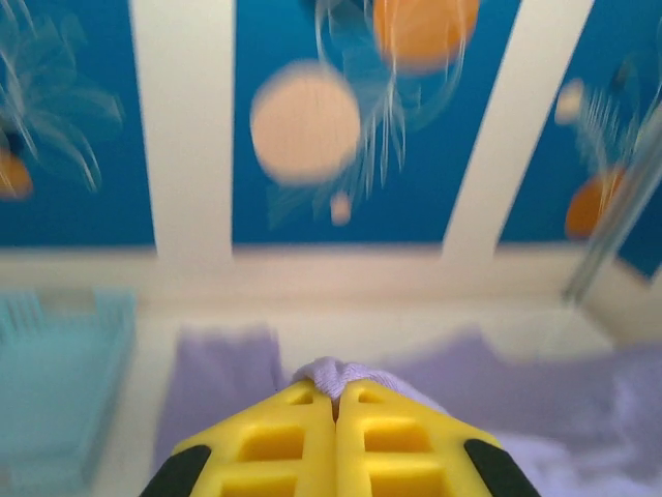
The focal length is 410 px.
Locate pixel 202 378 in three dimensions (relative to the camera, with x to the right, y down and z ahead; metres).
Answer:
(-0.203, 0.205, 0.637)

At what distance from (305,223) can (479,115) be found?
348 mm

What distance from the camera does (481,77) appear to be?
0.649m

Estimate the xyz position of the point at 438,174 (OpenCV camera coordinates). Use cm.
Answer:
(19.1, -13.2, 72.9)

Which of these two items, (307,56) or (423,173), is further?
(423,173)

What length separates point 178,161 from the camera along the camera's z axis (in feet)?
2.008

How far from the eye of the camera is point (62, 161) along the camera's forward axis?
0.574 meters

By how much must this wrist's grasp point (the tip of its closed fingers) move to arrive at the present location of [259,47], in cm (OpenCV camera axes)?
(-10.1, -30.9, 46.0)

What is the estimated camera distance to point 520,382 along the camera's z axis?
0.712m

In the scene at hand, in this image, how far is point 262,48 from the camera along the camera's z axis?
55.5 cm

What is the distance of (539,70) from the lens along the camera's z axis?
0.665 metres

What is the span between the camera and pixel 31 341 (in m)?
0.643

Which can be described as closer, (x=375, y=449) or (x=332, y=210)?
(x=375, y=449)

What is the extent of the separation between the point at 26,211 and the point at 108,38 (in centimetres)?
28.7

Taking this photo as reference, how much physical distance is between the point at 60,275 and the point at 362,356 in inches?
20.84

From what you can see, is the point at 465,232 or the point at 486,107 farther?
the point at 465,232

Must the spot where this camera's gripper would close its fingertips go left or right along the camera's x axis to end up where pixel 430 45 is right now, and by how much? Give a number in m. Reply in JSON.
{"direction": "right", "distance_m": 0.147}

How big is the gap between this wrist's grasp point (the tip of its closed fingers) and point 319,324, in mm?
696

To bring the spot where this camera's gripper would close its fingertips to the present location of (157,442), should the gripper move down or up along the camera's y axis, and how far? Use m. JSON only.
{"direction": "down", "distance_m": 0.226}

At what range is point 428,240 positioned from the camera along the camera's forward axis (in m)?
0.808

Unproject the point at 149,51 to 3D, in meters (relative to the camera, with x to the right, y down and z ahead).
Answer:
(-0.238, -0.257, 0.526)

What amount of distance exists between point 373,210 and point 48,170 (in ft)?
1.677

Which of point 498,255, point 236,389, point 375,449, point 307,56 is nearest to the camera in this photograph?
point 375,449

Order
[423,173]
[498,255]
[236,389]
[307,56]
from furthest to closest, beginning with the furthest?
[498,255] → [423,173] → [236,389] → [307,56]

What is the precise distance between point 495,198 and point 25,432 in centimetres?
83.6

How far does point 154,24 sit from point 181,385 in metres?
0.507

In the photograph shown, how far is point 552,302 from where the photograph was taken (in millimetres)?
952
